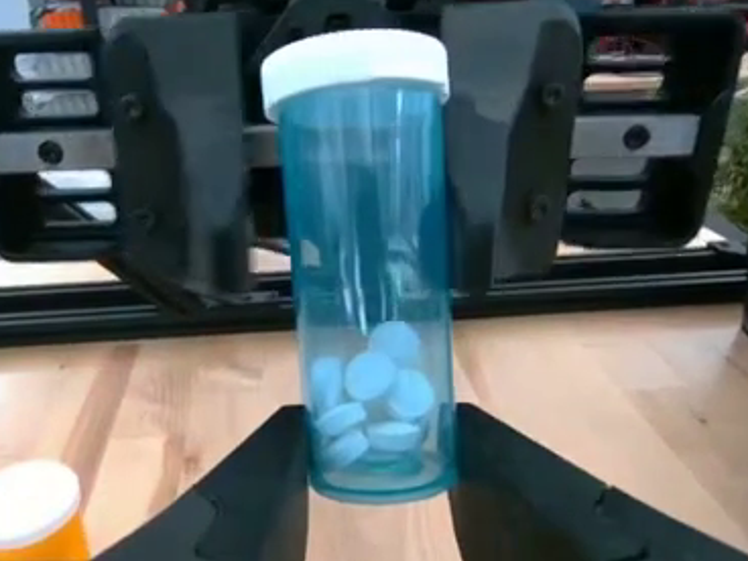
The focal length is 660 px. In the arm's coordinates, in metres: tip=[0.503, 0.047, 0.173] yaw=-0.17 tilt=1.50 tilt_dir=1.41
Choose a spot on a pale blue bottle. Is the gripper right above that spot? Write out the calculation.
Pale blue bottle: pixel (364, 271)
Spot straight below the gripper: (372, 428)
Gap right in the picture ≈ -0.002 m
Gap up in the picture ≈ -0.007 m (measured parallel to the ground, though from here the point appears above the landing spot)
Picture right, in the arm's axes = (cos(yaw), sin(yaw)) = (cos(-0.17), sin(-0.17)) = (0.986, -0.169)
Picture up, in the arm's axes = (-sin(yaw), cos(yaw)) = (0.169, 0.986)
Move = gap right × picture right + gap up × picture up = -0.002 × (0.986, -0.169) + (-0.007) × (0.169, 0.986) = (-0.003, -0.007) m
Target = tip + move = (0.503, 0.047) + (-0.003, -0.007) = (0.500, 0.040) m
Length of the move = √((-0.003)² + (-0.007)²) = 0.008 m
Lined up (within 0.02 m)? 0.008 < 0.02, so yes
